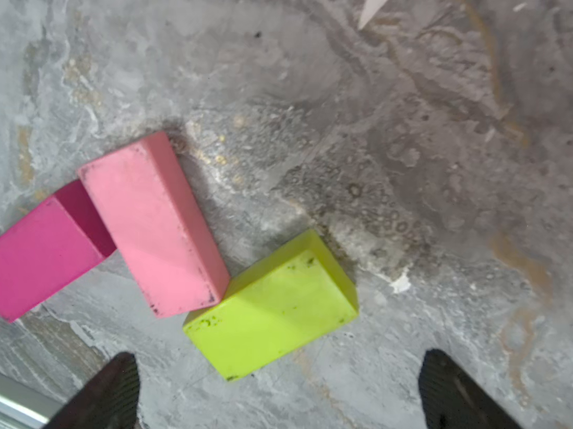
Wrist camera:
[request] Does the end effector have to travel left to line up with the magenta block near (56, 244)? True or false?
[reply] True
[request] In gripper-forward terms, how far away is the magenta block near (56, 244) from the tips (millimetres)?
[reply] Estimated 40 millimeters.
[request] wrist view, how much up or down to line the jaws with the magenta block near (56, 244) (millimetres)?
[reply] 9 millimeters up in the wrist view.
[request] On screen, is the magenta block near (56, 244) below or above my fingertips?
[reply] In the image, the magenta block near (56, 244) is above the fingertips.
